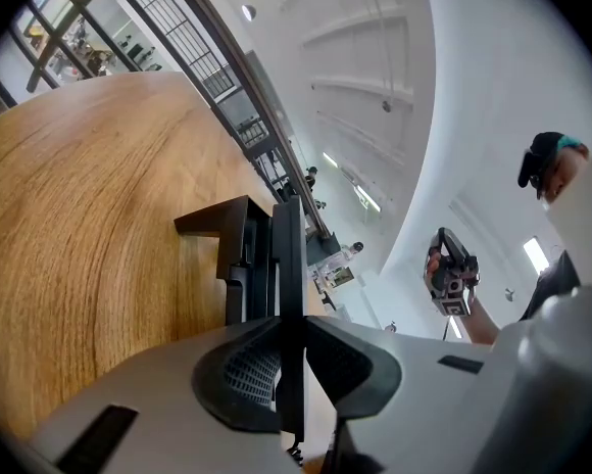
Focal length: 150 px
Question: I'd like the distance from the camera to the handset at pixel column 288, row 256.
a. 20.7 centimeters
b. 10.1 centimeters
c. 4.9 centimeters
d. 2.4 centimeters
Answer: b

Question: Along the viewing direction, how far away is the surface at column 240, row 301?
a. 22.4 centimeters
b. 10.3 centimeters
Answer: b

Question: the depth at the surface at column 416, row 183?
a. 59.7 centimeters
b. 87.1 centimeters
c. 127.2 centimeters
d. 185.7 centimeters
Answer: c

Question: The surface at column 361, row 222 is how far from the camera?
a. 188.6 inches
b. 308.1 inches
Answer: a

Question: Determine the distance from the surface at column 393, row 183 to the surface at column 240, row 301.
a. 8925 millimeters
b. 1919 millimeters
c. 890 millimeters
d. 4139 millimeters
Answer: d

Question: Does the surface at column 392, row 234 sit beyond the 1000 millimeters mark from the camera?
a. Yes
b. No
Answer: a

